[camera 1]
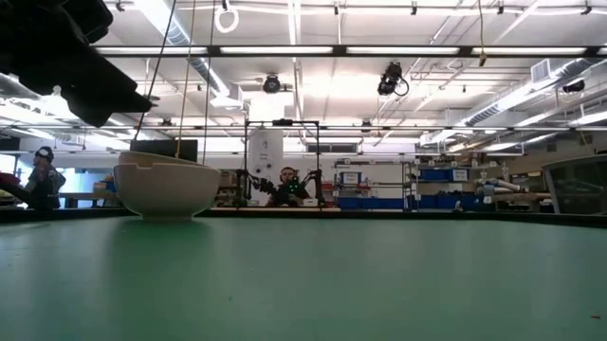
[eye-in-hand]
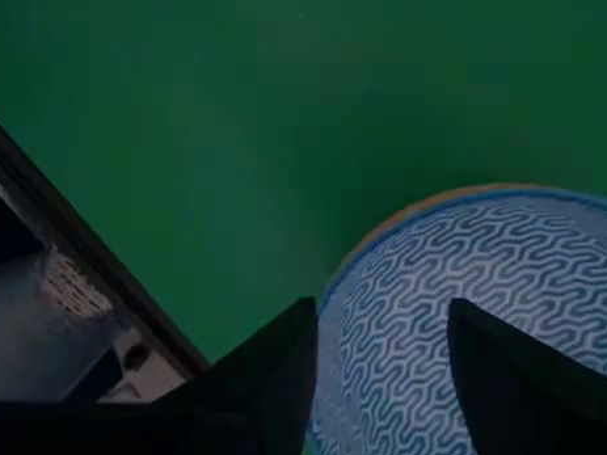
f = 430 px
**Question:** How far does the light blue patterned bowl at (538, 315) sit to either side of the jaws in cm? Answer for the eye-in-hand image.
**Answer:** right 4.2 cm

